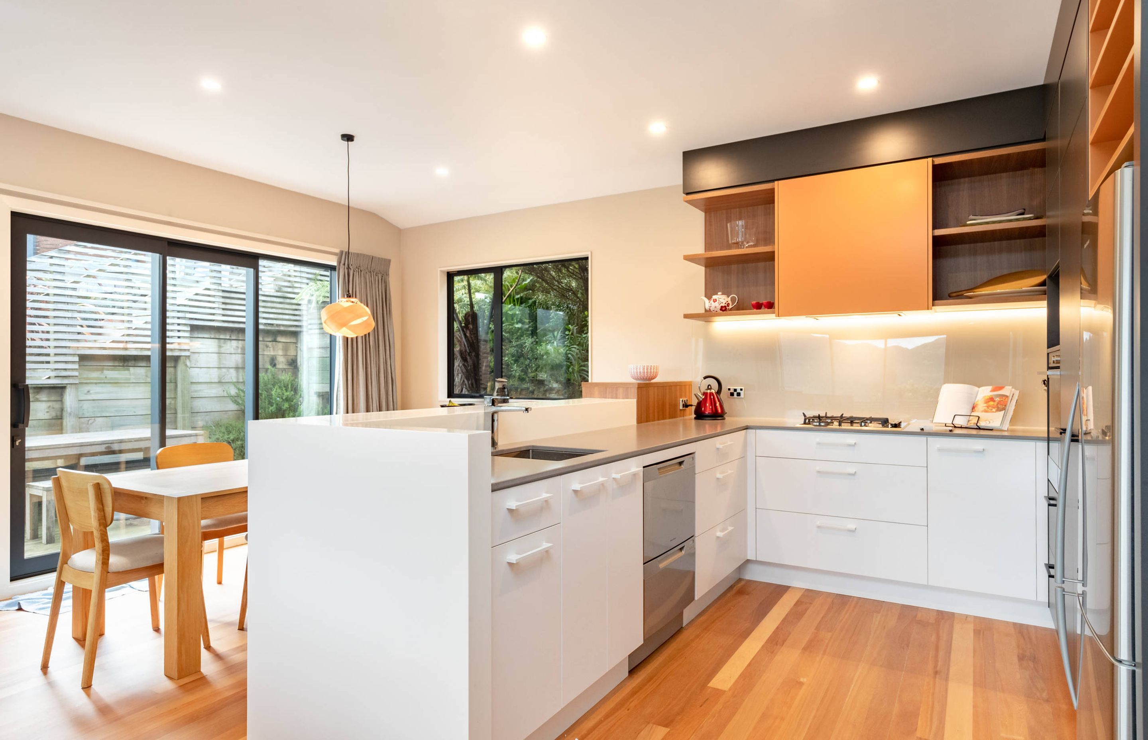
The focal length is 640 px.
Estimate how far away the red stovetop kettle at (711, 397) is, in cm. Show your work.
Opposite edges: (709, 374), (709, 419)
Actual size ~ 27.8 cm
Size in pixels = 419 - 374 = 45 px
Depth = focal length * actual size / size in pixels = 640 * 27.8 / 45 = 395.4 cm
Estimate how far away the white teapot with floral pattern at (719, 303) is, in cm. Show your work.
Opposite edges: (701, 299), (738, 298)
Actual size ~ 23.2 cm
Size in pixels = sqrt((738 - 701)**2 + (299 - 298)**2) = 37 px
Depth = focal length * actual size / size in pixels = 640 * 23.2 / 37 = 401.3 cm
